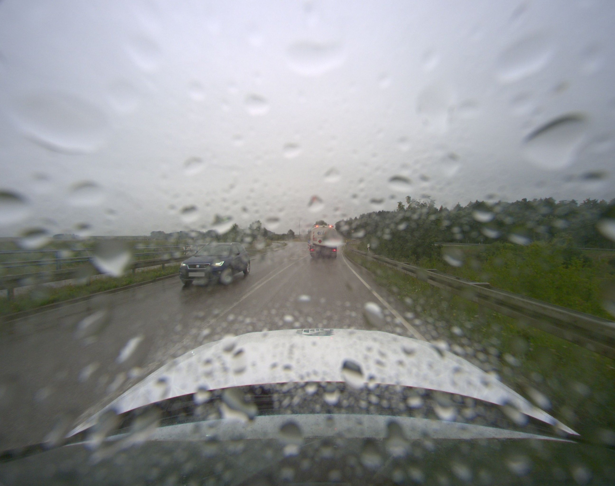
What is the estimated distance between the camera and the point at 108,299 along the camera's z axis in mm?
7501

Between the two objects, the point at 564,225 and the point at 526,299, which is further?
the point at 564,225

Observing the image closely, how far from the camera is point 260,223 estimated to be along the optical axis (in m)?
60.4

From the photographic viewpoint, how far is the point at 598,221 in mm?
71159

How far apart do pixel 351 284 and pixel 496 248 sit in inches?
175

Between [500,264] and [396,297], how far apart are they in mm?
3500

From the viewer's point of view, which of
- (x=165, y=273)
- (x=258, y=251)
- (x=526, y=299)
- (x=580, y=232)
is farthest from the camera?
(x=580, y=232)

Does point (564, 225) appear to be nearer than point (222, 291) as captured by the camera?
No

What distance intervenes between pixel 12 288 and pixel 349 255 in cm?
1952

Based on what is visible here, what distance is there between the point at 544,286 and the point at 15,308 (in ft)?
40.0

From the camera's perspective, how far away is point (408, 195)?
18.0 meters

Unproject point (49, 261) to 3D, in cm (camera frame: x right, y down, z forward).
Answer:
(-741, 55, 649)

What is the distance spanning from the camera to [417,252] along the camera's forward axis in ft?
54.2

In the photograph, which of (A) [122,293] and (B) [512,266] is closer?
(B) [512,266]

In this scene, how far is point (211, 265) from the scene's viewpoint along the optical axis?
860 centimetres

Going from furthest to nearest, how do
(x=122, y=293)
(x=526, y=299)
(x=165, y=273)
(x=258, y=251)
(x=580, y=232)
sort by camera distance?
(x=580, y=232), (x=258, y=251), (x=165, y=273), (x=122, y=293), (x=526, y=299)

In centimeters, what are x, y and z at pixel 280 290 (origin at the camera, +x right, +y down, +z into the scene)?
(-99, 153, 731)

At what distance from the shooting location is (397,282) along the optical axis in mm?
7459

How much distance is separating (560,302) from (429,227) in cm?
1214

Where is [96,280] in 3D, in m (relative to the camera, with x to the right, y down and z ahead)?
(-7.59, 1.36, 8.10)

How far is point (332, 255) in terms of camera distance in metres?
20.5

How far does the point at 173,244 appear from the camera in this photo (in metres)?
18.5

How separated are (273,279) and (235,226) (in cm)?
7160
